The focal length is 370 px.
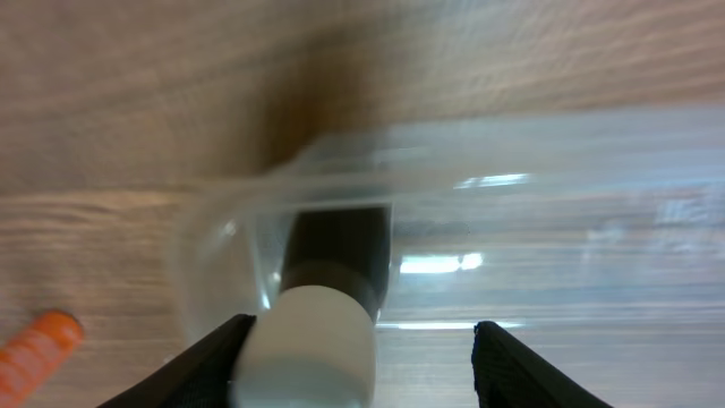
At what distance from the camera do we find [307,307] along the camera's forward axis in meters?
0.08

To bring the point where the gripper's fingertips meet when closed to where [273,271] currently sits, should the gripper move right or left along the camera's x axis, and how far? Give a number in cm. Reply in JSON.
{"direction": "left", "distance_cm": 4.8}

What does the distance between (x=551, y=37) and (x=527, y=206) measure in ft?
0.24

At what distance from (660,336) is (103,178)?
12.05 inches

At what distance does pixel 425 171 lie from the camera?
0.565 feet

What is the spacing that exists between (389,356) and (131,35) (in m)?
0.21

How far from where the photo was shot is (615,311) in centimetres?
19.6

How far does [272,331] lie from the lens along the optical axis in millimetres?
78

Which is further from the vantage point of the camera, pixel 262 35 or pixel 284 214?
pixel 284 214

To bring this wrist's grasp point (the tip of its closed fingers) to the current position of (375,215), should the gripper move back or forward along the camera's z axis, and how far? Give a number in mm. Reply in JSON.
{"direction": "forward", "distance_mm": 81}

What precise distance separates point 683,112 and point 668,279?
8.6cm

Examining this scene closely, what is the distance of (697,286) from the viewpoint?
0.19 meters

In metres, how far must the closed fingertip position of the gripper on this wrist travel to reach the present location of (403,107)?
0.10

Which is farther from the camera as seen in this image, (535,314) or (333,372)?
(535,314)

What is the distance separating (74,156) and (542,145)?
22.3 centimetres

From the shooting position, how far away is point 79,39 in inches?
6.23

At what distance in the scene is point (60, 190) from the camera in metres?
0.19

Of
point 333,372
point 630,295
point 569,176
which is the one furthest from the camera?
point 630,295

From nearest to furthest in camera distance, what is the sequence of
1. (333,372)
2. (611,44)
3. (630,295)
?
(333,372) → (611,44) → (630,295)

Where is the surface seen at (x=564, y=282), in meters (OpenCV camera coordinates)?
(0.105, 0.040, 0.191)

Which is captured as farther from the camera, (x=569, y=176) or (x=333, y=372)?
(x=569, y=176)

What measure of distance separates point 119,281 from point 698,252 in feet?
1.00

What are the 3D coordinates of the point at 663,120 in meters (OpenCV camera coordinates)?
(0.130, -0.037, 0.158)

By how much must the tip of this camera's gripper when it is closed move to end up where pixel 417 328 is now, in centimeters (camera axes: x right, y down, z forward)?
(3.1, 3.5, 11.2)

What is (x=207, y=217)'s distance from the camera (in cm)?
18.7

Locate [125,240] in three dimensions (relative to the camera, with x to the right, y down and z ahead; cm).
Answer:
(-12.8, 1.9, 19.5)

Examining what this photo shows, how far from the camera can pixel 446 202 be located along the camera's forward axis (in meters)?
0.18
